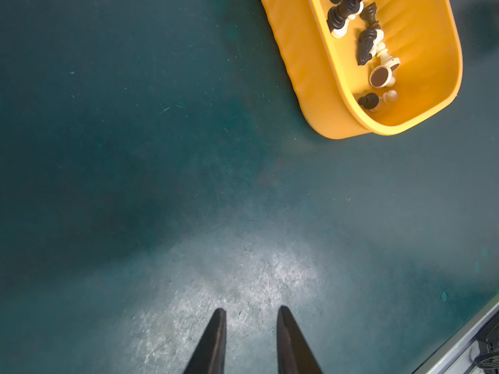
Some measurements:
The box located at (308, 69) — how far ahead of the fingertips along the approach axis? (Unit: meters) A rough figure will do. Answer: 0.15 m or so.
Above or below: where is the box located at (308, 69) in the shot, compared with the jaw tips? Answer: In the shot, the box located at (308, 69) is above the jaw tips.
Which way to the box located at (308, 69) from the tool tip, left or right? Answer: Right.
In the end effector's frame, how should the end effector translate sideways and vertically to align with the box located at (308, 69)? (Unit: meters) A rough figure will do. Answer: Move 0.05 m to the right and 0.09 m up.
